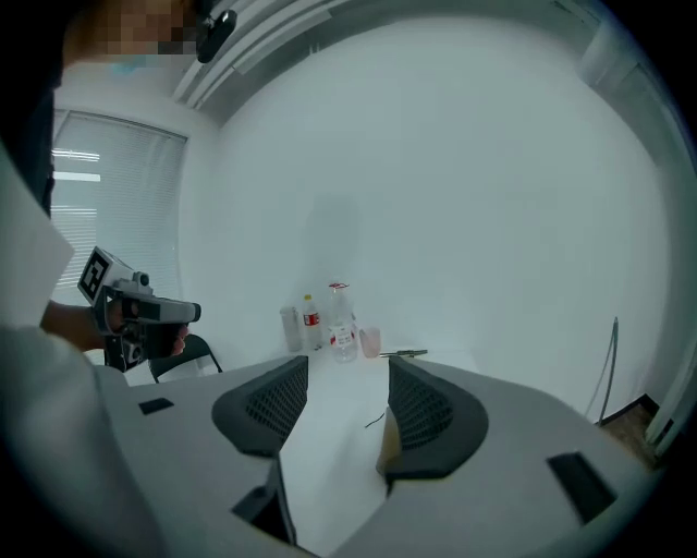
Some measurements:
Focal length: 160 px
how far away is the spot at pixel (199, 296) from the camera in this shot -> 90.4 cm
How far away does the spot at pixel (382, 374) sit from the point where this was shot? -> 48.4 cm
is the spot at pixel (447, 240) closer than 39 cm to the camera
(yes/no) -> No
